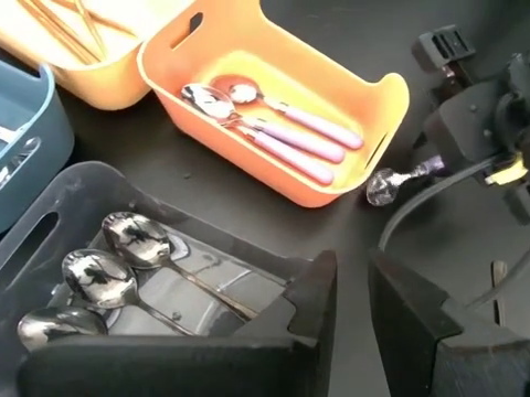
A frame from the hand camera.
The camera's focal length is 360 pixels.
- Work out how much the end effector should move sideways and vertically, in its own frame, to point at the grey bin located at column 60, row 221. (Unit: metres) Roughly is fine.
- 0.19 m to the left, 0.04 m down
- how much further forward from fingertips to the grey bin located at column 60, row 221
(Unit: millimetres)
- About 126 mm
